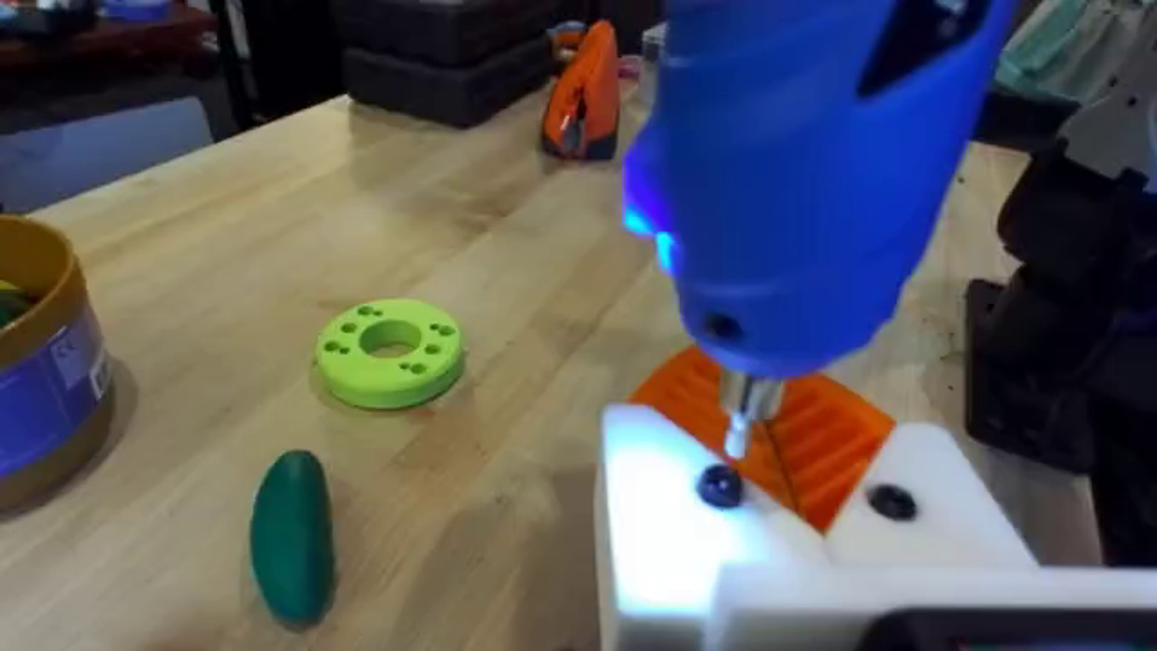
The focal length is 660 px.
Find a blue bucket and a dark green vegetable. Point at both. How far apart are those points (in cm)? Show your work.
Blue bucket: at (40, 387), depth ~ 29.3 cm
Dark green vegetable: at (293, 530), depth ~ 28.7 cm
Offset in the image plane ~ 13.1 cm
Depth offset = 29.3 - 28.7 = 0.6 cm
Distance = sqrt(offset in the image plane**2 + depth offset**2) = sqrt(13.1**2 + 0.6**2) = 13.1 cm
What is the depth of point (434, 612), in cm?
29.4
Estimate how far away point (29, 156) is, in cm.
125.9
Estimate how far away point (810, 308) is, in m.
0.127
